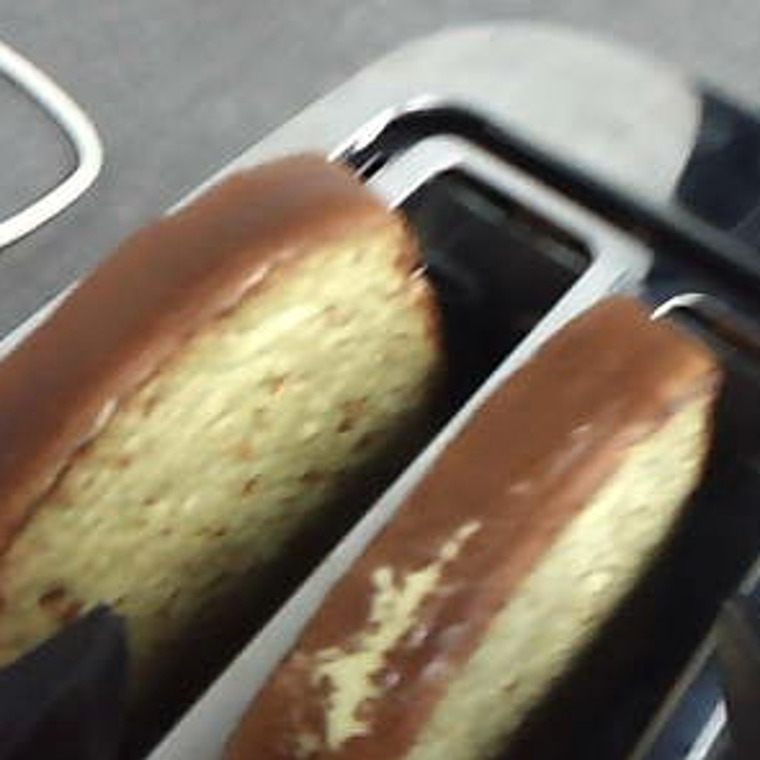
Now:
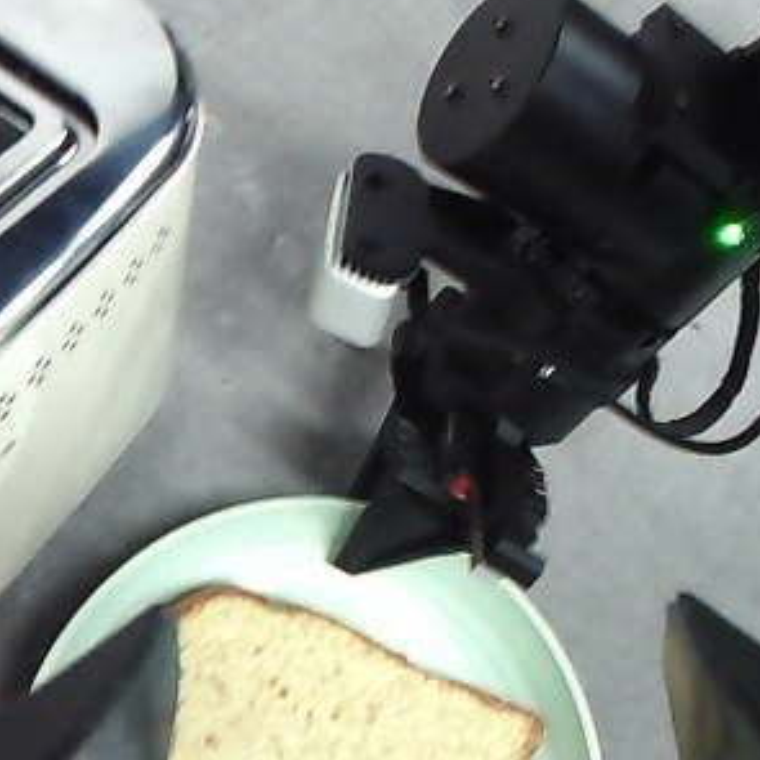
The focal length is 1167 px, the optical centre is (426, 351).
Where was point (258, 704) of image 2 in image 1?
out of view
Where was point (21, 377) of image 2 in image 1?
out of view
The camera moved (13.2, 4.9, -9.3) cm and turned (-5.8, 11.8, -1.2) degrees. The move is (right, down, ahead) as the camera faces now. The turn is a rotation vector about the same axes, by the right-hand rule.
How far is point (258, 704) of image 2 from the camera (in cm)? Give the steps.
Match in image 1: out of view, so can't triangulate
Depth: about 41.7 cm
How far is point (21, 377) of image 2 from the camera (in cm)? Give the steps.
Match in image 1: out of view, so can't triangulate
Depth: about 30.3 cm
